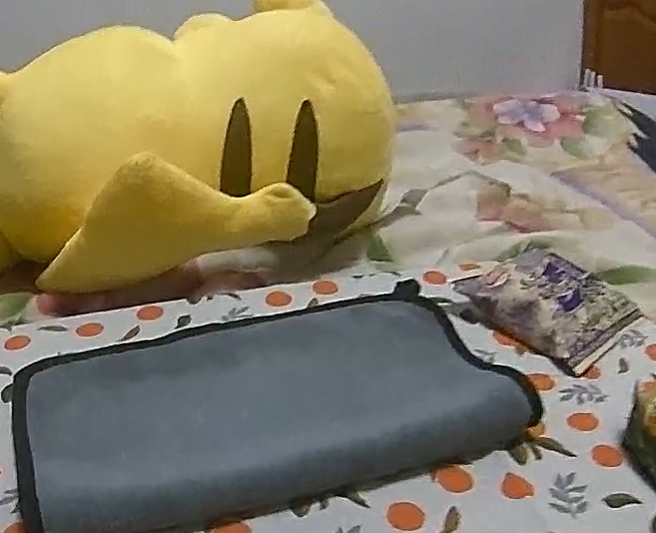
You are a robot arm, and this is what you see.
**How far into the scene is the surface at [300, 415], counting from the camera?**
Roughly 42.2 cm.

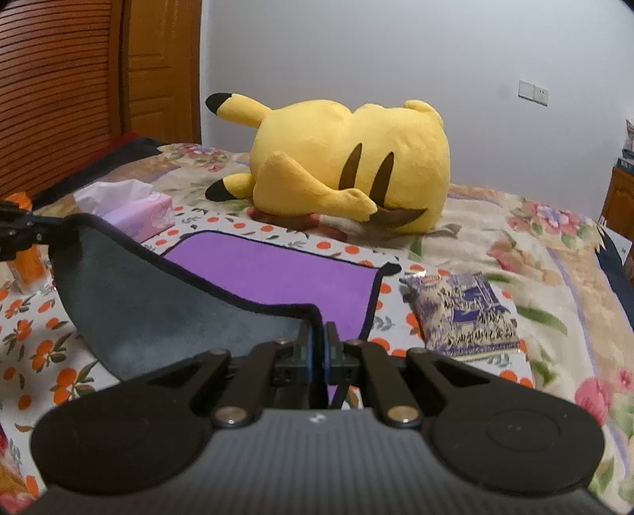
**How far into the scene is the surface at [318, 84], counting from the camera?**
Roughly 137.0 cm.

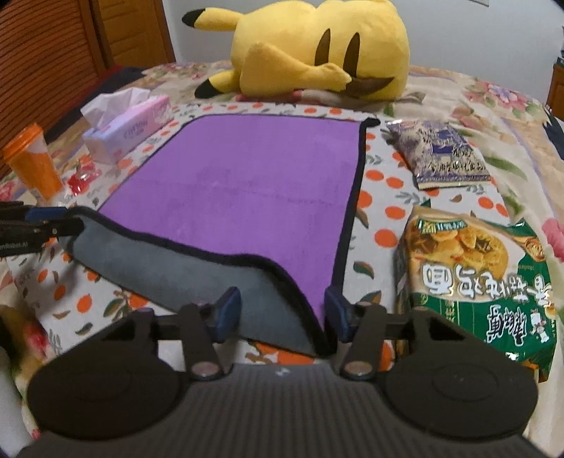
**How far into the scene is the surface at [406, 438], counting from the camera?**
Roughly 3.2 cm.

